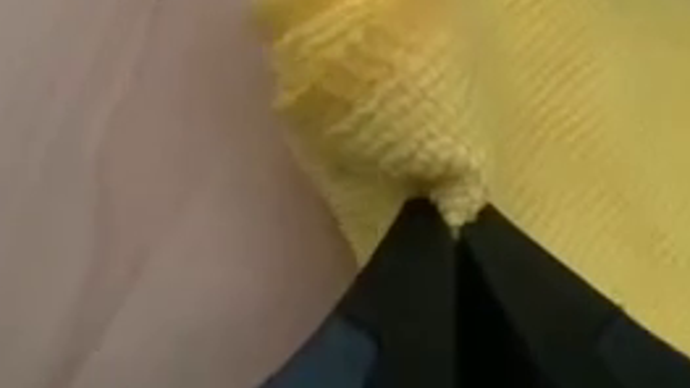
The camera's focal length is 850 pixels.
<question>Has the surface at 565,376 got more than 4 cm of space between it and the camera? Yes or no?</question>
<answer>Yes.</answer>
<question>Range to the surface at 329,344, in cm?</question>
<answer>Its depth is about 7.1 cm.</answer>
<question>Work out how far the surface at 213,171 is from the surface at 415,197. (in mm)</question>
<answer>The distance is about 33 mm.</answer>
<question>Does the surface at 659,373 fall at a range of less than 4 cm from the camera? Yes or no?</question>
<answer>No.</answer>
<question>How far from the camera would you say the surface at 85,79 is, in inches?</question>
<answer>The surface at 85,79 sits about 4.8 in away.</answer>
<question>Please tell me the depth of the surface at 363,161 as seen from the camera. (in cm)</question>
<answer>It's about 10.7 cm away.</answer>
